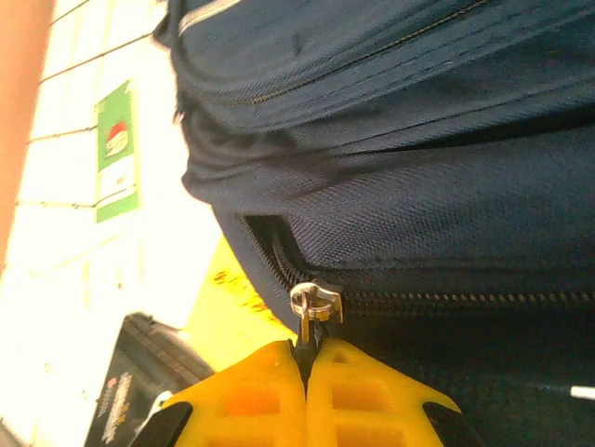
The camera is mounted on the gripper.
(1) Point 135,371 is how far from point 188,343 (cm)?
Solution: 6.5 cm
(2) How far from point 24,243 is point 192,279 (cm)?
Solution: 39.3 cm
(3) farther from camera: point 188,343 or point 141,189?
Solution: point 141,189
